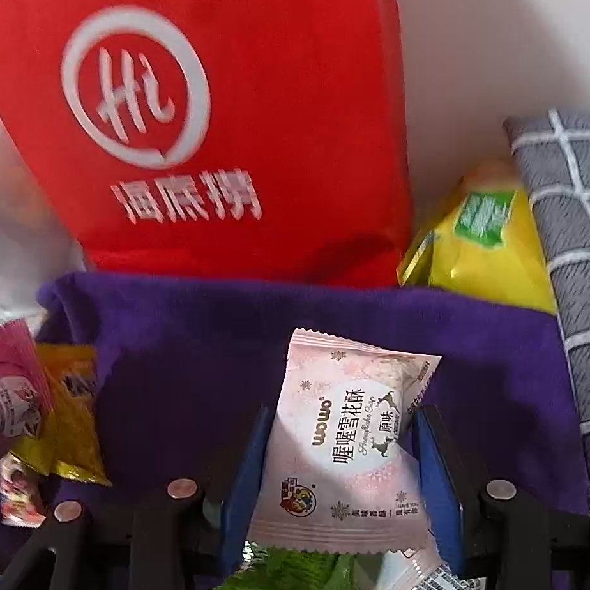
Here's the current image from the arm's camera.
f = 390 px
From the camera's view, does the pale pink snowflake-print packet @ <339, 486> sit to the right or to the left of the yellow packet @ <481, 247>? left
Vertical direction only, in the image: which way is the yellow packet @ <481, 247> from the pale pink snowflake-print packet @ <339, 486>, up or down? up
With the camera as the reference point, is the yellow packet @ <481, 247> farther or closer than the pale pink snowflake-print packet @ <339, 486>? farther
Does the pale pink snowflake-print packet @ <339, 486> come in wider than 0.7 inches? Answer yes or no. yes
